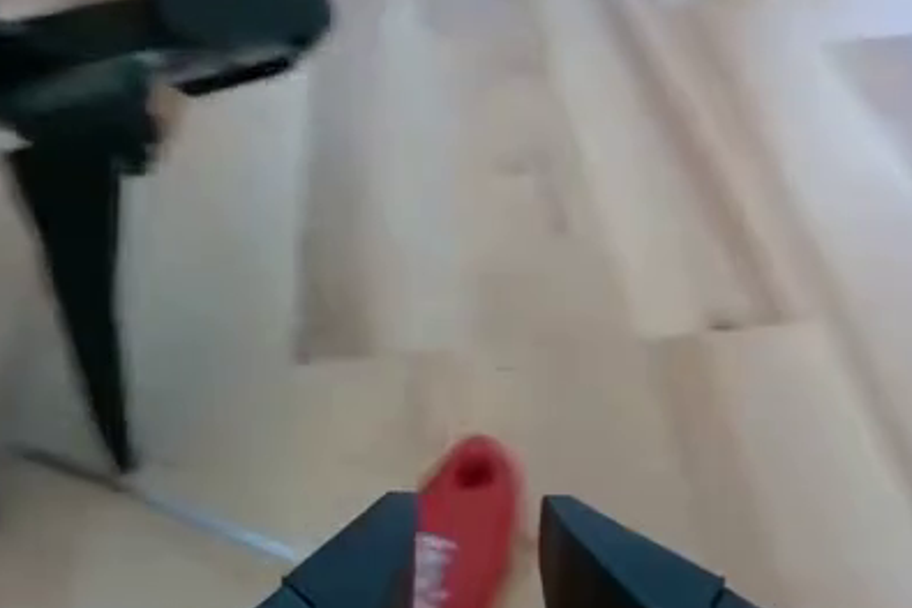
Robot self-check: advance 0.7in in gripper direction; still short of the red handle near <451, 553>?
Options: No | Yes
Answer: Yes
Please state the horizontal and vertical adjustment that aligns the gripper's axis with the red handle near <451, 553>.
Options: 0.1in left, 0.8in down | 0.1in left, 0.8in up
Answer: 0.1in left, 0.8in down
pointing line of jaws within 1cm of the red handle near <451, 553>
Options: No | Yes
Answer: No
